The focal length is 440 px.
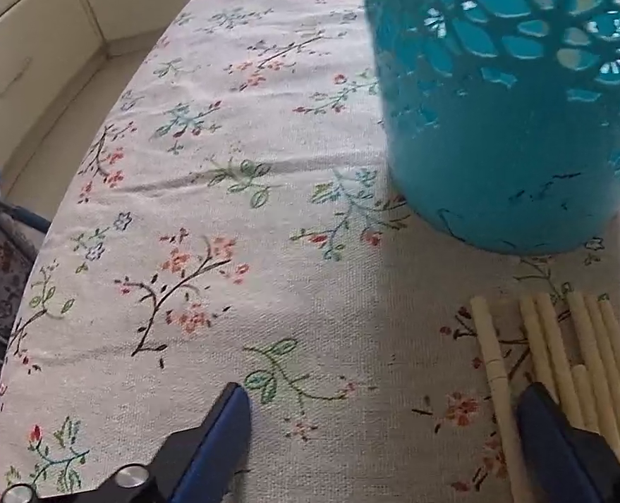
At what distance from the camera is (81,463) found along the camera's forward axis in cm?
11.9

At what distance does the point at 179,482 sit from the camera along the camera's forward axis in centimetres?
7.5

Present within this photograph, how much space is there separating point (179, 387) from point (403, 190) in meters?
0.107

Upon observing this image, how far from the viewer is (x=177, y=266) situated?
16.1 cm

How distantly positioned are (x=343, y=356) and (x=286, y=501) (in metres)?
0.047

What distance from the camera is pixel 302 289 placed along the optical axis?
0.146 m

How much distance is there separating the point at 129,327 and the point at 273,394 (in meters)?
0.061

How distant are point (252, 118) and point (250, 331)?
11.4 cm

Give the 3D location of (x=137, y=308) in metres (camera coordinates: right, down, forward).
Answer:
(-0.065, 0.020, 0.152)

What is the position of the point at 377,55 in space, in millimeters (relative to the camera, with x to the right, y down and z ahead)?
(19, -61, 123)

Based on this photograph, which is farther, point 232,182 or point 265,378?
point 232,182

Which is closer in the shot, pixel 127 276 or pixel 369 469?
pixel 369 469

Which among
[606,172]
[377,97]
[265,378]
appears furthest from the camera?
[377,97]

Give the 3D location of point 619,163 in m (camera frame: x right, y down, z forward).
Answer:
(0.087, -0.027, 0.099)

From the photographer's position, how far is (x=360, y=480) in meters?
0.107

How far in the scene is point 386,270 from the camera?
146 millimetres

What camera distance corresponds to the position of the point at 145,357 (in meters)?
0.140

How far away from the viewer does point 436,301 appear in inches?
5.36

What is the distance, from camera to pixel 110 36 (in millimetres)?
1226

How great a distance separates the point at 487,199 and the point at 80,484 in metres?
0.161

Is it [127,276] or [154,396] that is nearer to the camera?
[154,396]

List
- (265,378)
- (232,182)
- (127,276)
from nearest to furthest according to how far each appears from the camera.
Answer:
(265,378)
(127,276)
(232,182)

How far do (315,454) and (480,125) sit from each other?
10.0 cm
